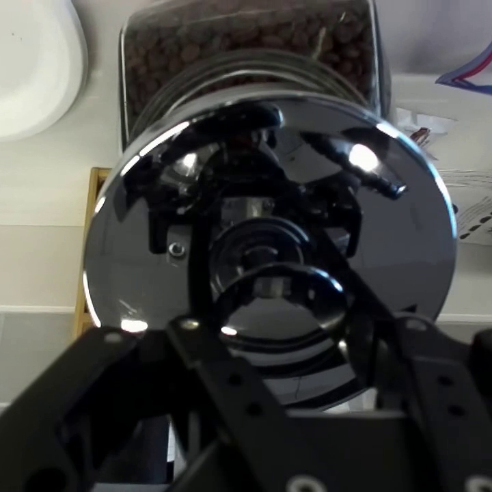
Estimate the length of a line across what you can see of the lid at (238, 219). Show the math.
Physical size ≈ 13.1 cm
Opposite edges: (116, 168), (441, 305)
Size in the image = √((441 - 116)² + (305 - 168)²) = 353 px
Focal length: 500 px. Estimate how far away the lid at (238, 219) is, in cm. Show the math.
Distance = focal length · physical size / size in the image = 500 · 13.1 / 353 = 18.6 cm
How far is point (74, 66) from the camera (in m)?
0.35
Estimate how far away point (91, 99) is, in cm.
40.1
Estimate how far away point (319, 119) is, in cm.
16.8
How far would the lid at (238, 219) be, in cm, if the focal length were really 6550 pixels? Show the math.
Distance = focal length · physical size / size in the image = 6550 · 13.1 / 353 = 243.1 cm
